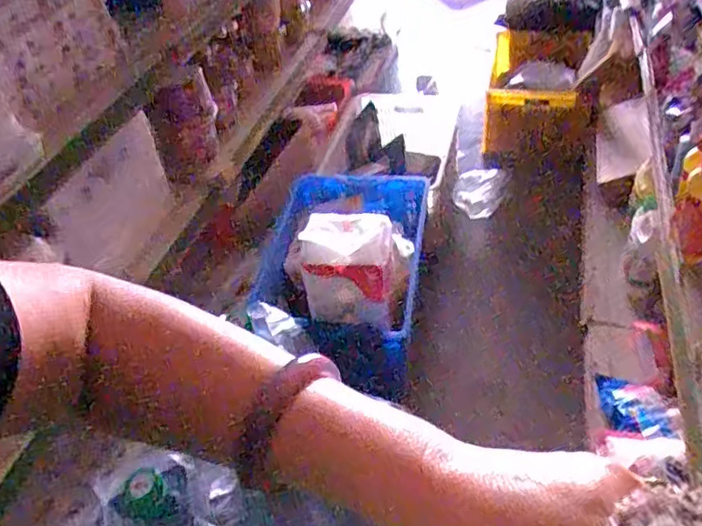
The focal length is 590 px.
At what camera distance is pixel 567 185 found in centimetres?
200.3

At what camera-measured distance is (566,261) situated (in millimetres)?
1842

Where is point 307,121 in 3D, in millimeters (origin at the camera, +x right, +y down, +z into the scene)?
(-157, -510, 2135)

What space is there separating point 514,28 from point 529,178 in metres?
0.837

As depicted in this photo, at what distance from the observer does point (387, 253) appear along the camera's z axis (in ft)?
4.355

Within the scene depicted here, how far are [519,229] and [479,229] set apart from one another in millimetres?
212

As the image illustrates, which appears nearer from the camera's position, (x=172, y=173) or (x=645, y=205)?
(x=172, y=173)

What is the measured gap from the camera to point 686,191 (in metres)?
1.160

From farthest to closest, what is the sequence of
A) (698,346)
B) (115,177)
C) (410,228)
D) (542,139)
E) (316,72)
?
1. (316,72)
2. (542,139)
3. (410,228)
4. (115,177)
5. (698,346)

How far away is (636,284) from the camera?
60.10 inches

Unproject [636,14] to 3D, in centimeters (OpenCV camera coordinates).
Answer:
(97.7, -85.3, 203.4)

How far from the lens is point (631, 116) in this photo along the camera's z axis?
1.811m

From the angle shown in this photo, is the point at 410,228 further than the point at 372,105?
No

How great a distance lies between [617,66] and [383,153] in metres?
0.903

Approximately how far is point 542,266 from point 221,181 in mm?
1021

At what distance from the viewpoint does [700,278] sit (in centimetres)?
113.7

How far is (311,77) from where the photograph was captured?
106.63 inches

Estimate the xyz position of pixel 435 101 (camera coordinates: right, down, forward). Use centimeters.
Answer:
(36.5, -69.4, 254.8)

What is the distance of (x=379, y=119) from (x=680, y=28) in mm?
1112

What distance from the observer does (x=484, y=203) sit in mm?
2190

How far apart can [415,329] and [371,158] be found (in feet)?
3.918

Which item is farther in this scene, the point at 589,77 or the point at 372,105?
the point at 372,105

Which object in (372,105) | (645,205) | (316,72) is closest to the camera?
(645,205)
